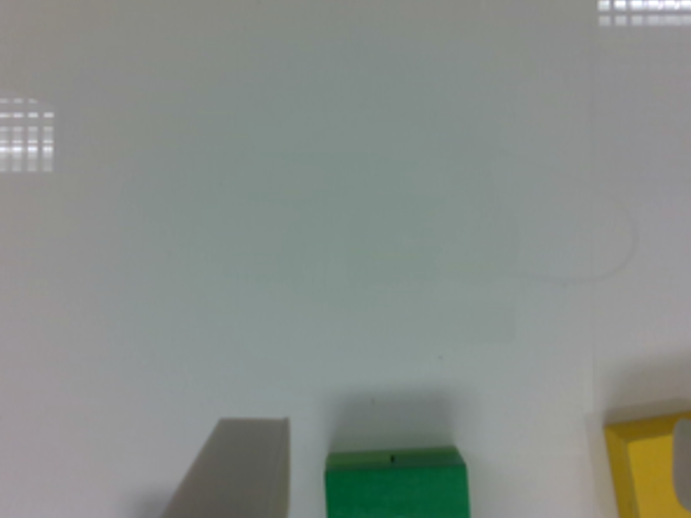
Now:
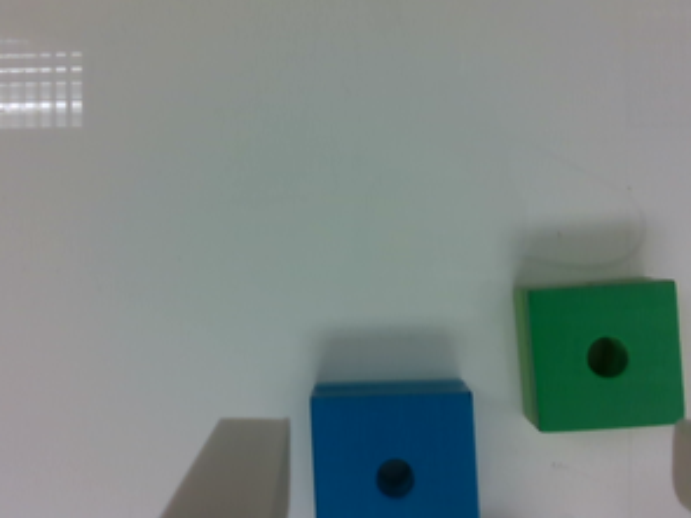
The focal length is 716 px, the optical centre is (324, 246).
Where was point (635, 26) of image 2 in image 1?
[446, 199]
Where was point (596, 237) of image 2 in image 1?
[407, 404]
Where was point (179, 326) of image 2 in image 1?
out of view
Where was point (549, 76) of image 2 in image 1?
[362, 245]
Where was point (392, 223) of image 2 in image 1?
[209, 386]
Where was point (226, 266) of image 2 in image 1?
[44, 426]
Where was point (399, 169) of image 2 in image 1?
[217, 333]
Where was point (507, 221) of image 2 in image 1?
[321, 386]
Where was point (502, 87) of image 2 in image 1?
[317, 255]
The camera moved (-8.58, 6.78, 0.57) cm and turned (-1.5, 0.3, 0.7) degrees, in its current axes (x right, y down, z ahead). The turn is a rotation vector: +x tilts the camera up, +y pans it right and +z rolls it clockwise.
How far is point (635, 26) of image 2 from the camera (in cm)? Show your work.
Same point in image 1: (446, 199)
Lens distortion: small
Corrected for the turn = (446, 199) rotated by (1.5, -0.3, -0.7) degrees = (442, 179)
Parallax in x = 442 - 635 = -193 px
Pixels from centre = 442 - 324 = 118 px
Depth = (focal length · move right - pixels from centre · move ahead) / parallax = (716 · (-8.58) - 118 · 0.57) / (-193) = (-6143.28 - 67.26) / (-193) = -6210.54 / (-193) = 32.2 cm
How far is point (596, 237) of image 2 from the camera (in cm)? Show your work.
Same point in image 1: (407, 404)
Lens distortion: small
Corrected for the turn = (407, 404) rotated by (1.5, -0.3, -0.7) degrees = (405, 383)
Parallax in x = 405 - 596 = -191 px
Pixels from centre = 405 - 324 = 81 px
Depth = (focal length · move right - pixels from centre · move ahead) / parallax = (716 · (-8.58) - 81 · 0.57) / (-191) = (-6143.28 - 46.17) / (-191) = -6189.45 / (-191) = 32.4 cm
